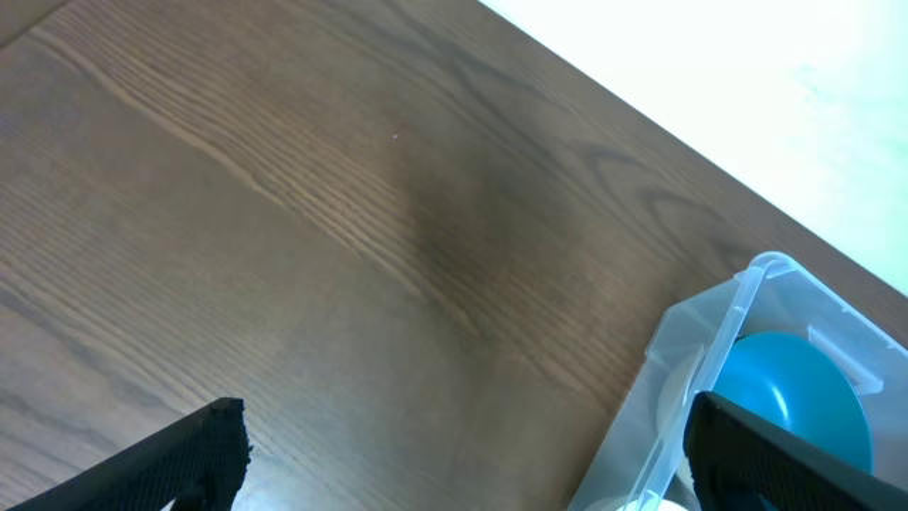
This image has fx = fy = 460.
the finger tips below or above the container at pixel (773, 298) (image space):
below
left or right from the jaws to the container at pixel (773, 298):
right
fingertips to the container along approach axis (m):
0.278
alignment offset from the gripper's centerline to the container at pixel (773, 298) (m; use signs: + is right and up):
[0.282, -0.141]
